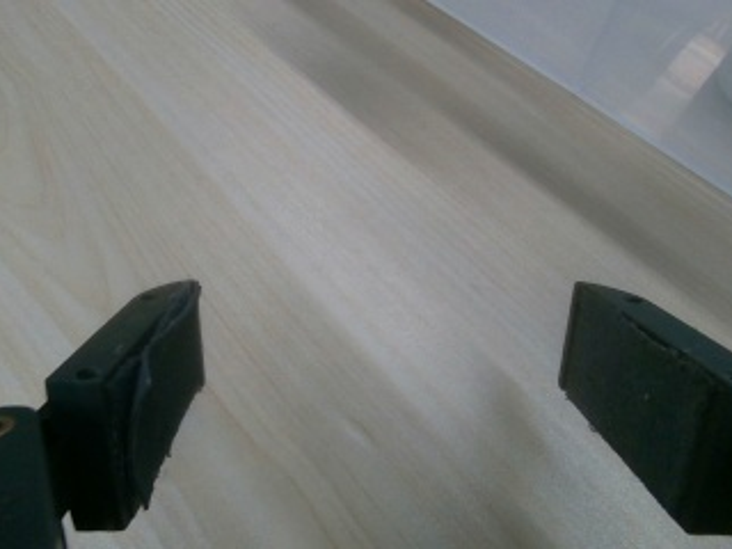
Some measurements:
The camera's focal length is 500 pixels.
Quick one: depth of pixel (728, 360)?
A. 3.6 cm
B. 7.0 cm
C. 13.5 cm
B. 7.0 cm
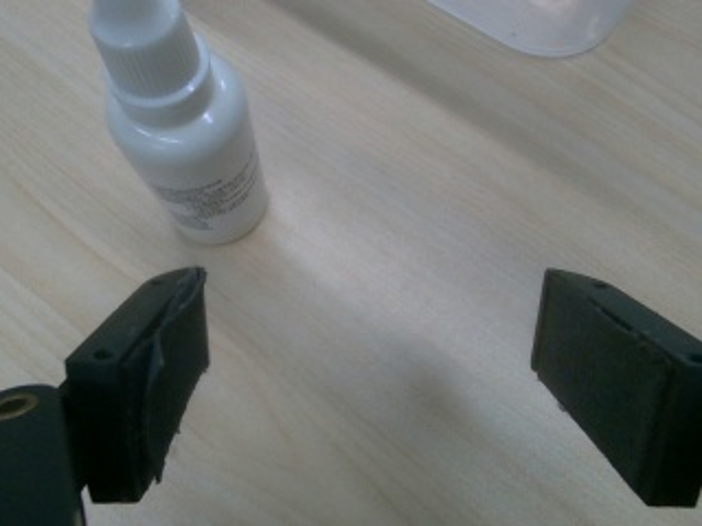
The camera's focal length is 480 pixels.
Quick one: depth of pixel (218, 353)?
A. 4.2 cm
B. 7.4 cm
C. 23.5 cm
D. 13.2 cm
D. 13.2 cm
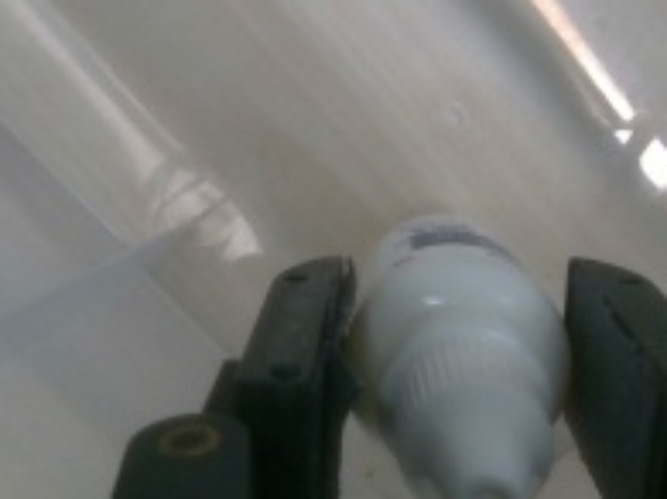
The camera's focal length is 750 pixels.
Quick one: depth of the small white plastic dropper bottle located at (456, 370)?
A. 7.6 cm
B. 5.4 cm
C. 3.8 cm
A. 7.6 cm
